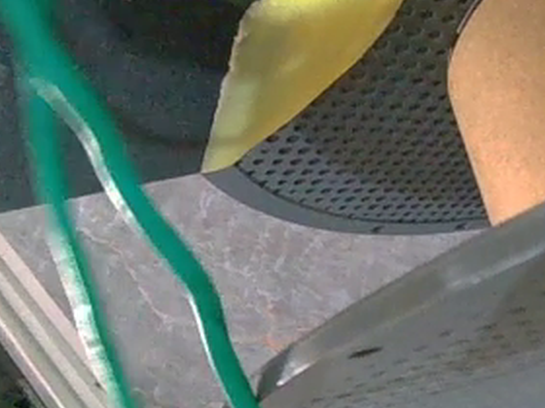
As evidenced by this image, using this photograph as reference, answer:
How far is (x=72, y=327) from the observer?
50.2 cm

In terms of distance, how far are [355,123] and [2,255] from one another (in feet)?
1.508

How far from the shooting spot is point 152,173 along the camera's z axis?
0.116m

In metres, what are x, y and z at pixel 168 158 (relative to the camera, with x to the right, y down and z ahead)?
(-0.015, -0.006, 0.113)

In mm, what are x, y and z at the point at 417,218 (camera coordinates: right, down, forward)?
(39, 4, 200)

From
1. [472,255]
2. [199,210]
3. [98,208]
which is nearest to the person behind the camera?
[472,255]

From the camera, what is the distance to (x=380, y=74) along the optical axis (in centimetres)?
14.1

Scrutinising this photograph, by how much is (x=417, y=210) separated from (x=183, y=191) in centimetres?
29.7

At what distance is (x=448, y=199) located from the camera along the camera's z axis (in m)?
0.192

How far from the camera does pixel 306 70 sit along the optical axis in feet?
0.355

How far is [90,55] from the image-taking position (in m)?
0.092

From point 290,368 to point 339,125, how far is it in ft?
0.269

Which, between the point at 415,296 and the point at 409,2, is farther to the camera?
the point at 409,2

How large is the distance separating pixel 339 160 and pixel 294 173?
10mm

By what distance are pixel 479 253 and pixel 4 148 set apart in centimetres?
6.9

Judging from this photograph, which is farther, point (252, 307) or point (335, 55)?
point (252, 307)

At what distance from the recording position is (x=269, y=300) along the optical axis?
1.375ft

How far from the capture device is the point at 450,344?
0.258ft

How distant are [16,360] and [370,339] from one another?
0.494 metres

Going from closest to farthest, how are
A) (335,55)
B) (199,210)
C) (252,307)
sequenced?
(335,55), (252,307), (199,210)

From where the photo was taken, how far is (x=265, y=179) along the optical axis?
169 mm

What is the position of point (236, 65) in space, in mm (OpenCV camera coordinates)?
(-4, -17, 98)

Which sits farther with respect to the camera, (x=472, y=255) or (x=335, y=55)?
(x=335, y=55)
